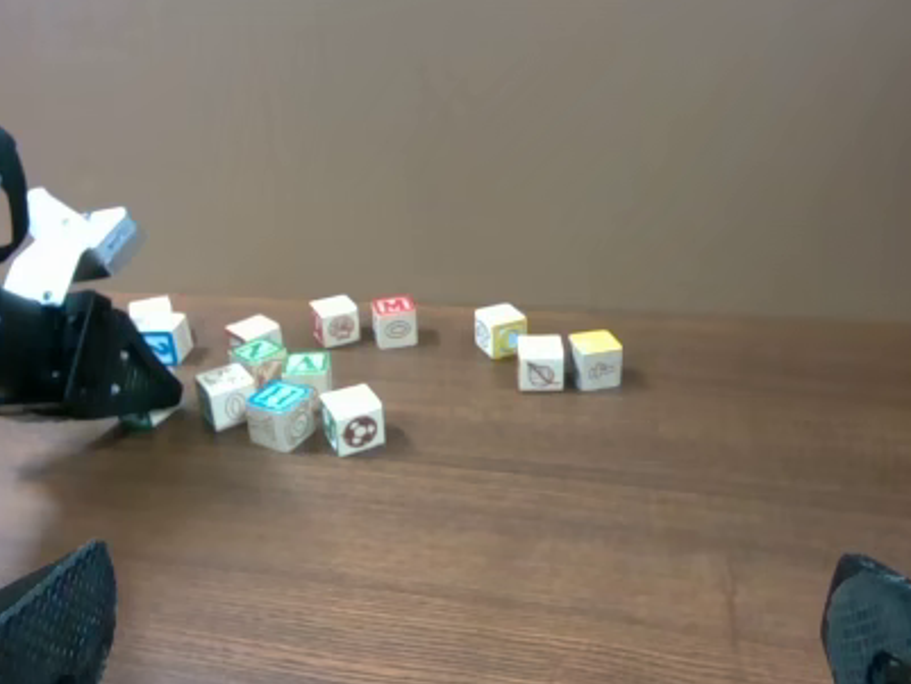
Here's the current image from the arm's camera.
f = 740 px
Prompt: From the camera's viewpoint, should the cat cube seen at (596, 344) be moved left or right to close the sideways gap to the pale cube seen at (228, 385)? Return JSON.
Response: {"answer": "left"}

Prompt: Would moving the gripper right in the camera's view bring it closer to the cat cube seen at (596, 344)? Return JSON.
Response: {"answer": "yes"}

